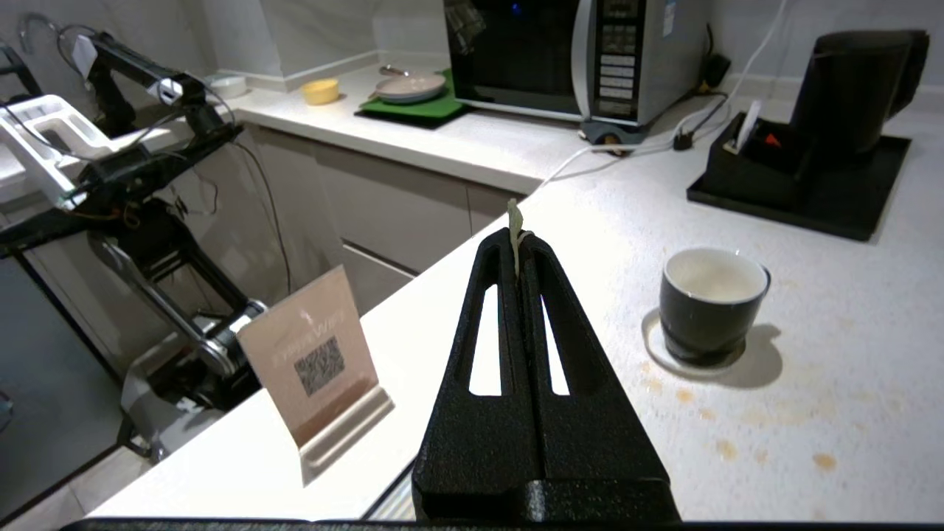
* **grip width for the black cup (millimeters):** 88
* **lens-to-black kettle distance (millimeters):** 684
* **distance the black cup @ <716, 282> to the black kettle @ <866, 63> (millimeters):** 504
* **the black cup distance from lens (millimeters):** 470
